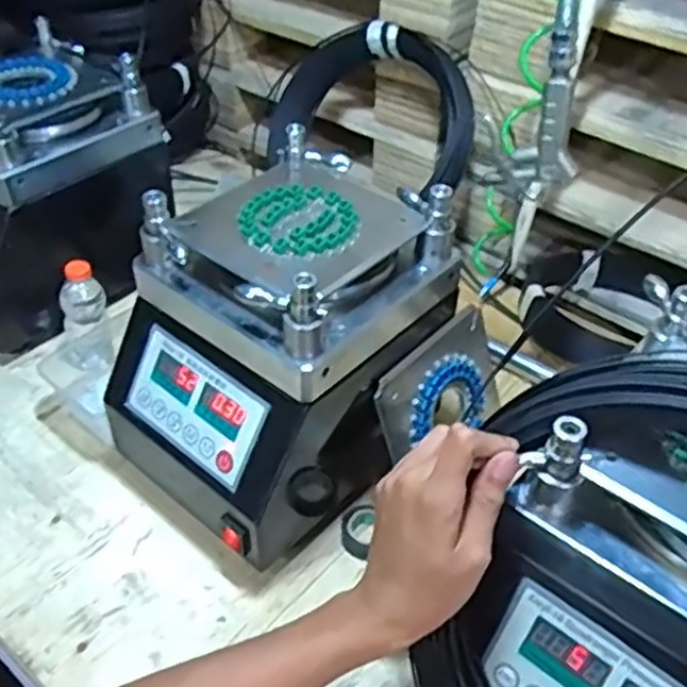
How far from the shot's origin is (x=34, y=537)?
0.714 m

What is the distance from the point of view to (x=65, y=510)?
2.420ft

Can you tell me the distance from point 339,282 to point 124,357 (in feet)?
0.799

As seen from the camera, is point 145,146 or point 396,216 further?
point 145,146

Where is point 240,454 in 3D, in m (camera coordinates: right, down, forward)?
(-0.087, 0.095, 0.623)

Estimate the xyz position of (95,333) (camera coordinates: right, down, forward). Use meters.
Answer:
(-0.291, -0.011, 0.860)

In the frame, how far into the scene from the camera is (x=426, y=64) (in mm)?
1040

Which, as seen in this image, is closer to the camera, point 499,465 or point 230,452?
point 499,465

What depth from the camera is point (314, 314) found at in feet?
1.833

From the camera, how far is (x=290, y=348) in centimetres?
58.0

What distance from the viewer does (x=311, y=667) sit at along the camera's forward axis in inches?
16.71

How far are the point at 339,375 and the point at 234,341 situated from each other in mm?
91

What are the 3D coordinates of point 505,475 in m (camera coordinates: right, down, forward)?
(0.096, 0.079, 0.442)

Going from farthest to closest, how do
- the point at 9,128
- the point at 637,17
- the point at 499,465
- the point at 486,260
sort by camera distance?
the point at 486,260 → the point at 637,17 → the point at 9,128 → the point at 499,465

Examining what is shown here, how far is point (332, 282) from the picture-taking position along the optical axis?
1.957 ft

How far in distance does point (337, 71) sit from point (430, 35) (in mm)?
140

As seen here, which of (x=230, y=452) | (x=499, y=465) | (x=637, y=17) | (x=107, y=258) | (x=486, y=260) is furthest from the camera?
(x=486, y=260)

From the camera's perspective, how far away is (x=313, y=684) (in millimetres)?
424

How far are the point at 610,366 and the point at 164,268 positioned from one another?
0.385 m

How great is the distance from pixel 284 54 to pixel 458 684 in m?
1.181

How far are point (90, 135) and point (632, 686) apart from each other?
2.485ft

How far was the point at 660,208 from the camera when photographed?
0.942 meters

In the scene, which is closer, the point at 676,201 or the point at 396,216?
the point at 396,216
